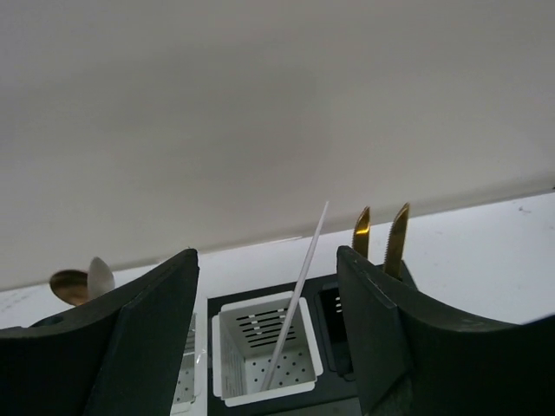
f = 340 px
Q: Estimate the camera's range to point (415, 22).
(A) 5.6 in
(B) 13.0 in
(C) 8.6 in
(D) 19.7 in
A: (B)
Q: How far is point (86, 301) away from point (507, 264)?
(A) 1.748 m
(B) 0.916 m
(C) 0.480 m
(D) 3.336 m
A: (C)
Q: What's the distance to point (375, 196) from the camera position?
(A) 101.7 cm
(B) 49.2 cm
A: (B)
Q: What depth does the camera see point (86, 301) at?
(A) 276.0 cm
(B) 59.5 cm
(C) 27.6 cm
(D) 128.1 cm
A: (C)
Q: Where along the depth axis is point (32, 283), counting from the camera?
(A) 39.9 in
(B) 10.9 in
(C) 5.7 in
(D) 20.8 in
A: (D)
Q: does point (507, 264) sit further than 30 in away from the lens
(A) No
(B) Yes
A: (A)
